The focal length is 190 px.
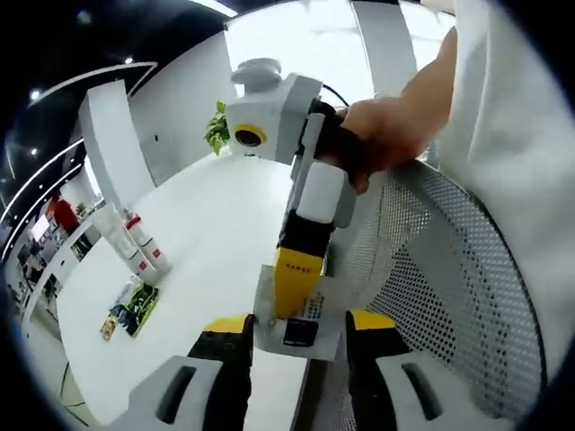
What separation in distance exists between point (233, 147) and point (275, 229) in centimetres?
90.2

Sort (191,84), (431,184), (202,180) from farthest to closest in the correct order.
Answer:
(191,84) → (202,180) → (431,184)

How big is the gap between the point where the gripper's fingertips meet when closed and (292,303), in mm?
21

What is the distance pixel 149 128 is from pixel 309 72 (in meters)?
2.724

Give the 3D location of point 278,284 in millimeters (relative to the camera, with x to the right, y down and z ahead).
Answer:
(-10, 31, 101)

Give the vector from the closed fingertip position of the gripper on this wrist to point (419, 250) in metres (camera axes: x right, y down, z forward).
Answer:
(0.108, -0.031, 0.014)

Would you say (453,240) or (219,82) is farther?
(219,82)

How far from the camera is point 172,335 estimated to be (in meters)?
0.197

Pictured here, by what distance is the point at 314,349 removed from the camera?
4.08 inches

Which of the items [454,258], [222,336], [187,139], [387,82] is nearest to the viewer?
[222,336]

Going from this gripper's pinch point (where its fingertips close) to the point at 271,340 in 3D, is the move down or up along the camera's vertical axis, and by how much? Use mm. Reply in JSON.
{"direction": "down", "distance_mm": 21}

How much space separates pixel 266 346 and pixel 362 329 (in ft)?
0.201

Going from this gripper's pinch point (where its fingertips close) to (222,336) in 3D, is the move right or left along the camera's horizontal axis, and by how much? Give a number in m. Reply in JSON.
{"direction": "left", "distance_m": 0.034}

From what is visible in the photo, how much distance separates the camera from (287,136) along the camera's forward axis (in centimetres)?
12.7

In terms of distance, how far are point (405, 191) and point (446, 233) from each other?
6.8cm

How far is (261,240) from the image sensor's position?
13.47 inches

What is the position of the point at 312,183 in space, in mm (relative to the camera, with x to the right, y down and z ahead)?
(8, -22, 95)

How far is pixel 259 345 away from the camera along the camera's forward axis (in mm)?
104

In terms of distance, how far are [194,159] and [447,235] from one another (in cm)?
311.3

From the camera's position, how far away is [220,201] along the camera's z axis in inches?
20.83

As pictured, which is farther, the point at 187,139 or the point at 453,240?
the point at 187,139

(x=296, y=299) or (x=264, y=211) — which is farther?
(x=264, y=211)

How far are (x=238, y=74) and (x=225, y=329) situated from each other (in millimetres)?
161

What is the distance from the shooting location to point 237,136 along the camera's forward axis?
5.31 inches

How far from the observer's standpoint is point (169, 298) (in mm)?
254

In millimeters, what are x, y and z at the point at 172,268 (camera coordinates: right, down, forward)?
(-249, 81, 317)

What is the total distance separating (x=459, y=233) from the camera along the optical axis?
0.099 m
